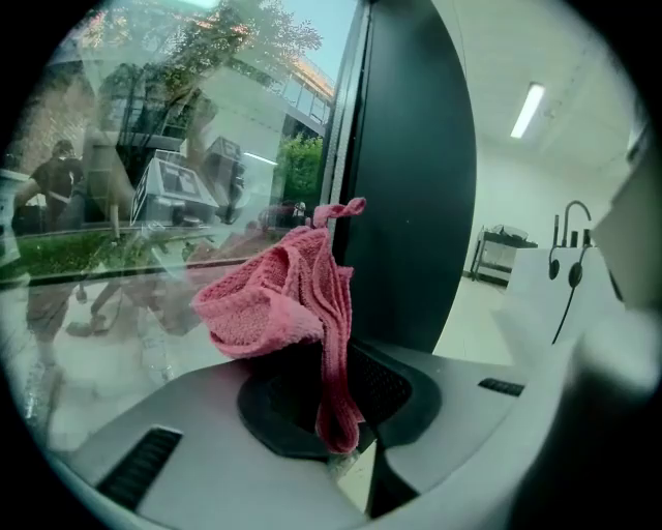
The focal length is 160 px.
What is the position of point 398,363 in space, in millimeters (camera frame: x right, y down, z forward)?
(29, 45, 59)

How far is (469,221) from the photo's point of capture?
0.337 ft

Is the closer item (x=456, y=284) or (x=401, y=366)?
(x=401, y=366)

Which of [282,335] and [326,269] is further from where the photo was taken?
[326,269]

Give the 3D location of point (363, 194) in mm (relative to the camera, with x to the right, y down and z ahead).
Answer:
(26, -57, 122)

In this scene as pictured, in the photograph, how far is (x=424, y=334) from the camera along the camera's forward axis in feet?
0.414

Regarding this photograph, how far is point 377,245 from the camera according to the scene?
0.125 m

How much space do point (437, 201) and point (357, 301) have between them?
0.358 ft

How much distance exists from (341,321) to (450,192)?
13.1 cm

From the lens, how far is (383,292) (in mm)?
129

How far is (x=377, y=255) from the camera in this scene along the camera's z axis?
4.96 inches

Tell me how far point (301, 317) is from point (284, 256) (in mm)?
40

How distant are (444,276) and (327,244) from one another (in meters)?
0.099

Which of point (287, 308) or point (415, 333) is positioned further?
point (415, 333)

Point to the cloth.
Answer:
[274,295]

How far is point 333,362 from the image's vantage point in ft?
0.281

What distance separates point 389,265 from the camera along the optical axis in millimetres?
124

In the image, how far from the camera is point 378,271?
127 mm
